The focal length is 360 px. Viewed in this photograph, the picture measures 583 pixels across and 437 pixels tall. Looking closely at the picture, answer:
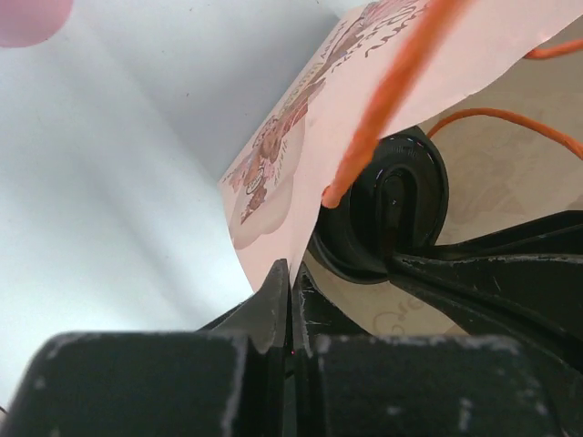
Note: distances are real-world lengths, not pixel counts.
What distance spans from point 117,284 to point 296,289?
0.309m

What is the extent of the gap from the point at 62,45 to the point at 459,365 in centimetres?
36.4

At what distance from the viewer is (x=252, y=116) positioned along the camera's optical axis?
350 mm

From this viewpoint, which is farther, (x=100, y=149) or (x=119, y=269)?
(x=119, y=269)

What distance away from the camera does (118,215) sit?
13.30 inches

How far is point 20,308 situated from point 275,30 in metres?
0.357

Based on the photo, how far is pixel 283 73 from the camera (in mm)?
346

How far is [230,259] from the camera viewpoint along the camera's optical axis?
385 millimetres

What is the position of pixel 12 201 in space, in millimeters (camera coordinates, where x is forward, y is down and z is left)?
(308, -17, 247)

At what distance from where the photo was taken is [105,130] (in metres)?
0.314

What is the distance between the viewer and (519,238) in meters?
0.146

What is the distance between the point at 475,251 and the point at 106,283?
13.22 inches

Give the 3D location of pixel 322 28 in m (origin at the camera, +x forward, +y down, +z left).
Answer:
(0.346, -0.188, -0.028)

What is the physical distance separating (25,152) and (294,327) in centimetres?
32.8

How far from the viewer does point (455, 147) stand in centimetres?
42.4

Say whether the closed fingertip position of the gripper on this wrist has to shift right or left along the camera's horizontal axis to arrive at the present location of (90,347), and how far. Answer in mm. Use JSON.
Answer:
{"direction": "left", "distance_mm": 18}

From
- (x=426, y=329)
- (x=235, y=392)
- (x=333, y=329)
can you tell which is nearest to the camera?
(x=235, y=392)

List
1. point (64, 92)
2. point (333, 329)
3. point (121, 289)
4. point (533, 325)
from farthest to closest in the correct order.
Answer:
point (121, 289) > point (64, 92) > point (533, 325) > point (333, 329)

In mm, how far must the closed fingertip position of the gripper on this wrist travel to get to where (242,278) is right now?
257

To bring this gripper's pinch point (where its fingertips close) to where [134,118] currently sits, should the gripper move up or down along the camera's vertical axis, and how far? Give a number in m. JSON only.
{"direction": "up", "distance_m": 0.110}

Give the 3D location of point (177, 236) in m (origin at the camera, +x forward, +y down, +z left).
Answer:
(0.361, 0.015, 0.119)

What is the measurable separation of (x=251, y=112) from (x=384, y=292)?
0.262 m

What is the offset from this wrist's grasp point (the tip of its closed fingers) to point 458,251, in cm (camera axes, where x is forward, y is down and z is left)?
(0.6, -0.4, -7.4)

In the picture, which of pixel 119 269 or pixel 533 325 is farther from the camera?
pixel 119 269

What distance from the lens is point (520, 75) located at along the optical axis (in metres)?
0.411

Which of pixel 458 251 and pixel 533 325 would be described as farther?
pixel 458 251

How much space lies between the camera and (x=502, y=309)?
11.6cm
